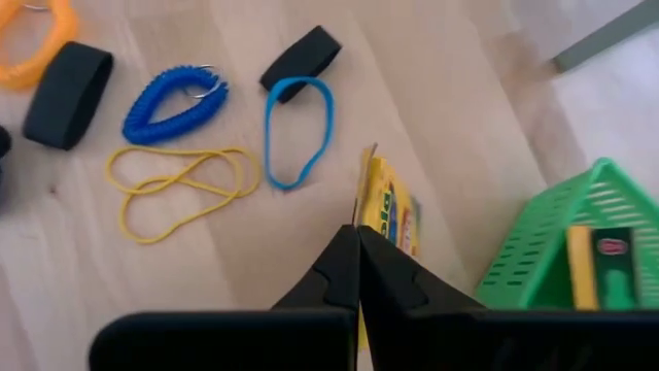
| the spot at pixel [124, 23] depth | 0.196 metres. |
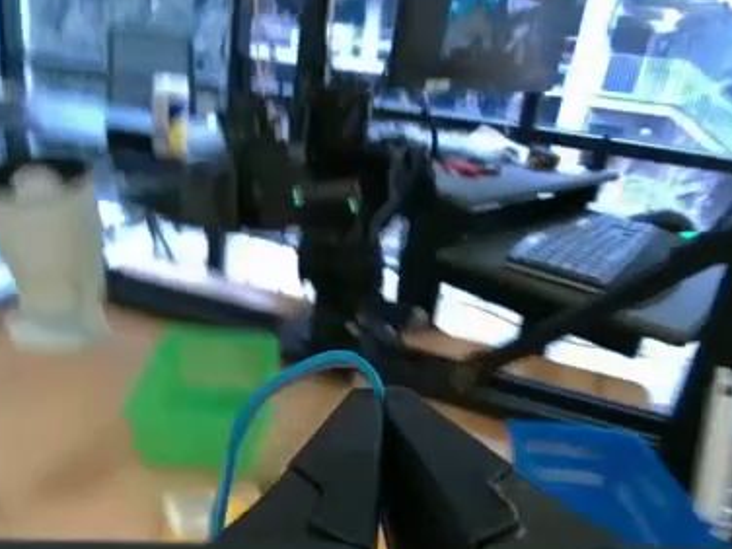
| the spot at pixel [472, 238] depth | 0.991 metres. |
